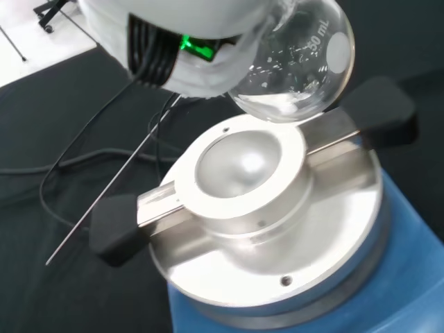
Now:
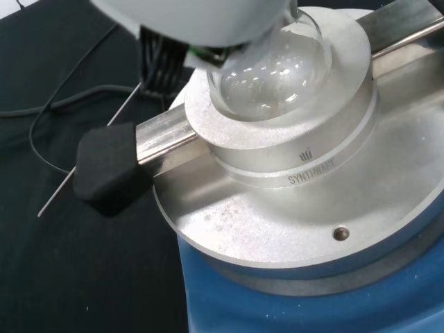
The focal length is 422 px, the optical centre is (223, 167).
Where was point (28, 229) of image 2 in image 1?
[37, 275]
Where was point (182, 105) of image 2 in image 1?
[173, 181]
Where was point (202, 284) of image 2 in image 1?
[187, 322]
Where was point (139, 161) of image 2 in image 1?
[139, 225]
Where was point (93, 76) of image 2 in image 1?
[97, 139]
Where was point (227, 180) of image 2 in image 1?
[207, 239]
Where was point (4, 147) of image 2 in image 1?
[15, 201]
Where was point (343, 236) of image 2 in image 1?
[288, 283]
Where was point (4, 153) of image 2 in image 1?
[15, 206]
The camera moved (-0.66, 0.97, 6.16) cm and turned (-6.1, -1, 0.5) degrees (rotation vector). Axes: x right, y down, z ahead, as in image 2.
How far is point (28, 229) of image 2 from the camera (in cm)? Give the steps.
Same point in image 1: (37, 275)
Lens distortion: small
Corrected for the turn = (37, 275) rotated by (6.1, 1, -0.5) degrees = (50, 229)
Shift in x = 50 - 28 = 22 px
Pixels from centre = 50 - 223 = -173 px
Depth = (focal length * move right - pixels from centre * move ahead) / shift = (422 * (-0.66) - (-173) * 6.16) / 22 = (-278.52 - (-1065.68)) / 22 = 787.16 / 22 = 35.8 cm
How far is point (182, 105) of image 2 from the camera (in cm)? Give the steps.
Same point in image 1: (173, 181)
Lens distortion: small
Corrected for the turn = (173, 181) rotated by (6.1, 1, -0.5) degrees = (180, 136)
Shift in y = 136 - 105 = 31 px
Pixels from centre = 136 - 167 = -31 px
Depth = (focal length * move down - pixels from centre * move ahead) / shift = (422 * 0.97 - (-31) * 6.16) / 31 = (409.34 - (-190.96)) / 31 = 600.3 / 31 = 19.4 cm
